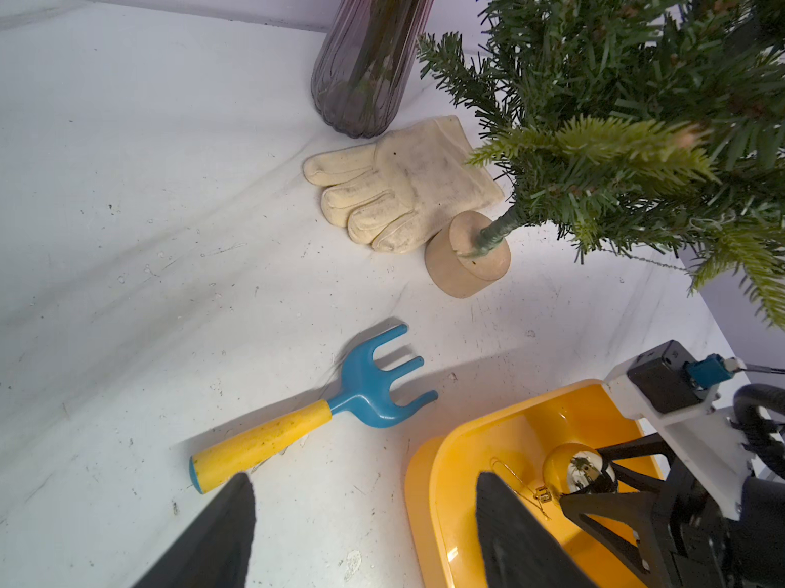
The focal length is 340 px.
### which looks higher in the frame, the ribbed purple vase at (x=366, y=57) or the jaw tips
In the frame, the ribbed purple vase at (x=366, y=57) appears higher than the jaw tips.

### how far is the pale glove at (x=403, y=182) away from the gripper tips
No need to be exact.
That's about 35 centimeters.

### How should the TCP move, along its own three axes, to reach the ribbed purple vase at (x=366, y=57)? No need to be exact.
You'd move 1 centimeter left, 13 centimeters up and 33 centimeters forward.

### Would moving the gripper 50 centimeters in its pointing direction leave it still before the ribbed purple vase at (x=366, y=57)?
Nope.

